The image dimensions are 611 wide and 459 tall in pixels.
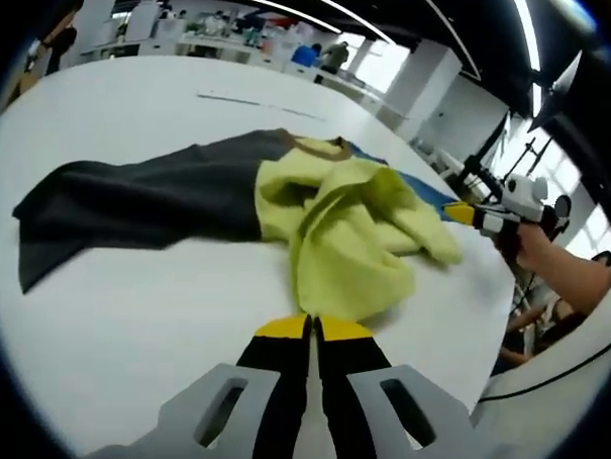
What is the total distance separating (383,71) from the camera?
3821 mm

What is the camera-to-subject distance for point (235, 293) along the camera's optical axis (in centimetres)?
12.5

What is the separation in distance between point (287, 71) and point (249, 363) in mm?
2505

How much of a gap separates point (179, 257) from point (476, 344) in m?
0.32

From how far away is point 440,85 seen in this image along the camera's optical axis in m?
2.85

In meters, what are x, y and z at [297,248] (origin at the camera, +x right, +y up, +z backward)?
(-0.006, -0.014, -0.156)

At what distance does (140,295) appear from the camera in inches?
3.74

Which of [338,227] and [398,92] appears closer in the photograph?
[338,227]

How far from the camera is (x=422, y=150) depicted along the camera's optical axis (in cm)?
288.0

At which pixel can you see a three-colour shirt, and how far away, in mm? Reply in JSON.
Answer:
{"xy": [283, 204], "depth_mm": 184}

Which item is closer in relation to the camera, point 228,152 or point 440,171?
point 228,152

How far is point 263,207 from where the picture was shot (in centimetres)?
16.5

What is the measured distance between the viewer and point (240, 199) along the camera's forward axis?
0.507 ft

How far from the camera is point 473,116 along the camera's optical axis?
9.433ft

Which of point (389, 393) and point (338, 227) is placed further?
point (338, 227)

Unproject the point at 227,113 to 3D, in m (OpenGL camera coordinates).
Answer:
(-0.126, 0.183, -0.290)

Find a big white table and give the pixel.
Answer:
(132, 320)

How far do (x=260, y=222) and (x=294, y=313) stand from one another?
6.9 cm

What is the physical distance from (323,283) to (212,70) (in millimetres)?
695
